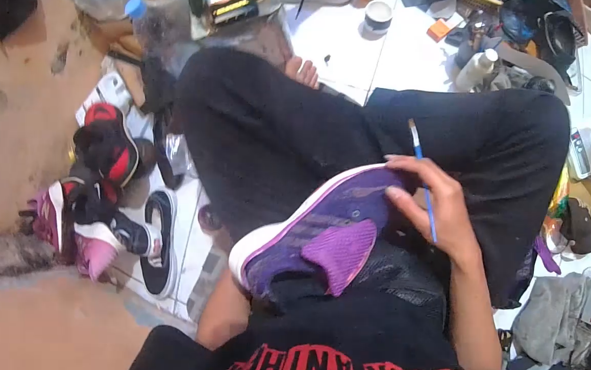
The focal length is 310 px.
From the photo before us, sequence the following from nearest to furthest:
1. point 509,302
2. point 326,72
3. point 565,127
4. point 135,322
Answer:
point 565,127, point 509,302, point 135,322, point 326,72

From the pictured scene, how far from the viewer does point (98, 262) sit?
53.9 cm

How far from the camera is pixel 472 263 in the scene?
336mm

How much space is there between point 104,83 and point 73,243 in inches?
16.79

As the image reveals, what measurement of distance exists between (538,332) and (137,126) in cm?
112.7

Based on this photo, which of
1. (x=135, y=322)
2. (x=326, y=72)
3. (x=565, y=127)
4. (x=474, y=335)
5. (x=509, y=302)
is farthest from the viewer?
(x=326, y=72)

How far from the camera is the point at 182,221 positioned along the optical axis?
707mm

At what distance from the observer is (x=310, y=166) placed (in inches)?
15.83

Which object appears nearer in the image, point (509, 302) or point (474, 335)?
point (474, 335)

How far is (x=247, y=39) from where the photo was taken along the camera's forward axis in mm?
518

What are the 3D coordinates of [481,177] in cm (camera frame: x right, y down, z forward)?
(25.0, -1.1, 37.1)

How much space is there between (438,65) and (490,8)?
209 mm

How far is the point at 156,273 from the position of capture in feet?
2.187

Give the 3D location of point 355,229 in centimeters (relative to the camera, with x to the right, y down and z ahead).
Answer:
(7.1, 5.4, 36.9)

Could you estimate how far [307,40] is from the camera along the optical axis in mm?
695

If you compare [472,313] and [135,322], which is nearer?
[472,313]

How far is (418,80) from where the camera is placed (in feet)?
2.135

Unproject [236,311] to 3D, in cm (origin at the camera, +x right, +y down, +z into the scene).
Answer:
(-9.7, 19.7, 45.9)

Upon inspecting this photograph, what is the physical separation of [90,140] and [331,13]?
2.027ft

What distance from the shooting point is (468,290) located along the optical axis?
34.0cm

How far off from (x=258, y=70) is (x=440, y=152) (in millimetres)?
269

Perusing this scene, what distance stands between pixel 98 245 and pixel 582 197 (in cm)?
113.4
